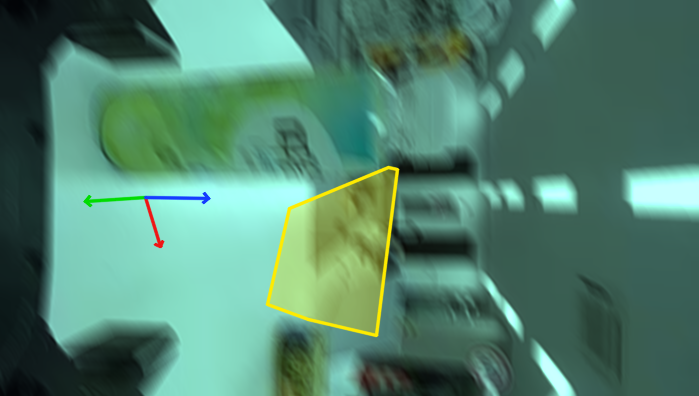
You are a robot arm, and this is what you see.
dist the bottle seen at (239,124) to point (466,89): 10.4 metres
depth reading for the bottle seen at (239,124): 0.2 metres
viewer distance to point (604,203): 3.5 metres
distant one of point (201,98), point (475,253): point (475,253)
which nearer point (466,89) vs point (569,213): point (569,213)
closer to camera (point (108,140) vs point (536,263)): point (108,140)
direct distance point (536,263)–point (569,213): 1.5 metres
